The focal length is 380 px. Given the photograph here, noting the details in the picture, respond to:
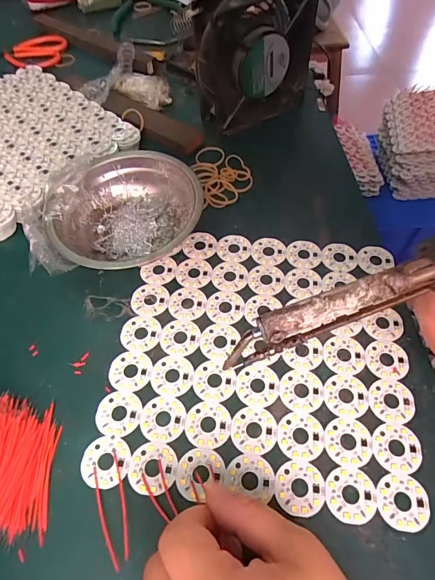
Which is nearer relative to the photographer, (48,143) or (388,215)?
(48,143)

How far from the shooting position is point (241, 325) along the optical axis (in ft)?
0.96

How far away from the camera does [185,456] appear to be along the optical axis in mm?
242

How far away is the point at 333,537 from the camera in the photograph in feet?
0.70

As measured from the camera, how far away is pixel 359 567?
0.21m

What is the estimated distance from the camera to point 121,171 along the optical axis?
356 mm

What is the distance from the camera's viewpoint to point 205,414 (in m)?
0.26

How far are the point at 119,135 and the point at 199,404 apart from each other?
299mm

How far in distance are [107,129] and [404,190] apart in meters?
0.89

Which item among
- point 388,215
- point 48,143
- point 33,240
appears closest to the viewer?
point 33,240

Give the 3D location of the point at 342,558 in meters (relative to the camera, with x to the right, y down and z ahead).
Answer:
(0.071, 0.153, 0.209)

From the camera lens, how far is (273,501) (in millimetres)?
225

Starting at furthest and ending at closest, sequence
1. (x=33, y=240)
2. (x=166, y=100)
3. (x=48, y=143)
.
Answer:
(x=166, y=100), (x=48, y=143), (x=33, y=240)

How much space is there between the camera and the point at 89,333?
29.6cm

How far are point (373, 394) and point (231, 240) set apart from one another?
0.567 ft

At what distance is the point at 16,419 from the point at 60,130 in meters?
0.31

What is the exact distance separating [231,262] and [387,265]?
0.13 metres

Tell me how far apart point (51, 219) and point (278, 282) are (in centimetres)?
19.4

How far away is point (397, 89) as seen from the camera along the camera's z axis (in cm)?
228.1

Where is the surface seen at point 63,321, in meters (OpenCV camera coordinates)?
(-0.122, 0.025, 0.302)

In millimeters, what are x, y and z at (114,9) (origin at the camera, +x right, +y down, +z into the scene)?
(-167, -455, 624)

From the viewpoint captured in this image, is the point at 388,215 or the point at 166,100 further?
the point at 388,215

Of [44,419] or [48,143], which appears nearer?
[44,419]
